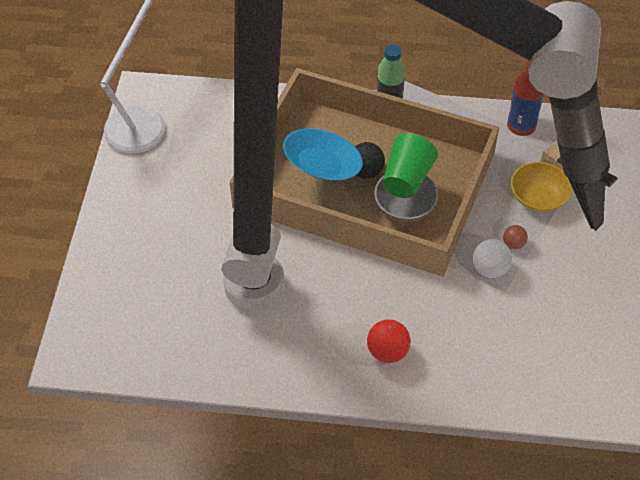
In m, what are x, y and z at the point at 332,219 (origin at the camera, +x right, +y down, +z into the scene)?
(0.021, -0.035, 1.879)

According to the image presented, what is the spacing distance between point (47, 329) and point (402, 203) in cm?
65.5

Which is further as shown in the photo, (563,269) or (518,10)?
(563,269)

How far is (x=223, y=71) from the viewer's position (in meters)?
3.232

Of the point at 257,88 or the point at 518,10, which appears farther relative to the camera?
the point at 257,88

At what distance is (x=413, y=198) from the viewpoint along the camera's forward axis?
77.77 inches

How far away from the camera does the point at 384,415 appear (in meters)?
1.729

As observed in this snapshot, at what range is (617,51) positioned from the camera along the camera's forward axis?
327.2cm

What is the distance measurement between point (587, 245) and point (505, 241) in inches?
5.89

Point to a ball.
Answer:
[492, 258]

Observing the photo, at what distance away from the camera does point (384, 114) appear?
206.5cm

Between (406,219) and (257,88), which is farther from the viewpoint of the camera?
(406,219)

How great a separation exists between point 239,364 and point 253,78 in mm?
554

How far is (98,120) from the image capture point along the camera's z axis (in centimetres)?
312.1

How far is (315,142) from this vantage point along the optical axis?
1976 millimetres

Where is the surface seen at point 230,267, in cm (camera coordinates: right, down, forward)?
(-14.4, 4.4, 176.4)

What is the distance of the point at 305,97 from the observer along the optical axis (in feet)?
6.944

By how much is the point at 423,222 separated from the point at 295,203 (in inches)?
9.33
